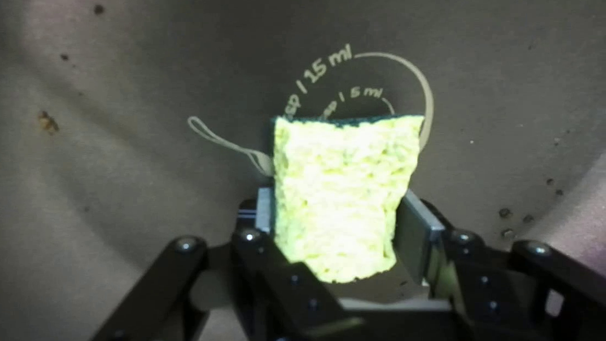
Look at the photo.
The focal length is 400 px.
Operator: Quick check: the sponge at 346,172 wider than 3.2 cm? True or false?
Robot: true
